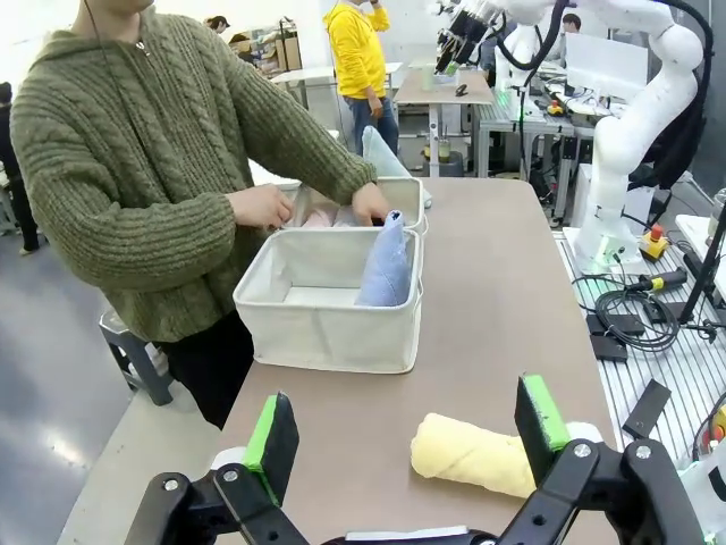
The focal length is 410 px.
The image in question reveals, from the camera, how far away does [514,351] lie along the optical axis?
2.164 ft

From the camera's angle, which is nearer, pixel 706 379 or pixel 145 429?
pixel 706 379

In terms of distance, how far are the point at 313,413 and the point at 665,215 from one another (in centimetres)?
323.3

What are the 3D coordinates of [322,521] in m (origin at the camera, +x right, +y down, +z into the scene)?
(-0.049, 0.312, 0.464)

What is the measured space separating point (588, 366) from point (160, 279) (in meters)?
0.687

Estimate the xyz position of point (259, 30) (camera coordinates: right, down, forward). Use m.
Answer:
(-1.149, -2.787, 3.960)

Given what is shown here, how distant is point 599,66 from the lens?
2064 millimetres

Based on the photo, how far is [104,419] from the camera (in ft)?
5.345

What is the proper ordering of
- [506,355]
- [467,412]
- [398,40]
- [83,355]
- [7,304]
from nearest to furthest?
[467,412], [506,355], [83,355], [7,304], [398,40]

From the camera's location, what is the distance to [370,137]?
1.050 meters

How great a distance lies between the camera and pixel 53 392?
1753 mm

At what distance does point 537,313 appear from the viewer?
0.725 m

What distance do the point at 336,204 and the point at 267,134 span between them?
0.826 feet

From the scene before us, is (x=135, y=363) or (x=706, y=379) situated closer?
(x=706, y=379)

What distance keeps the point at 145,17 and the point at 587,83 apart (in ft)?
8.556

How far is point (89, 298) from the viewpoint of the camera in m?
2.440

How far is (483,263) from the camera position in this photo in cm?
86.0

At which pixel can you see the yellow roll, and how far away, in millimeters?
[472,455], 446 millimeters
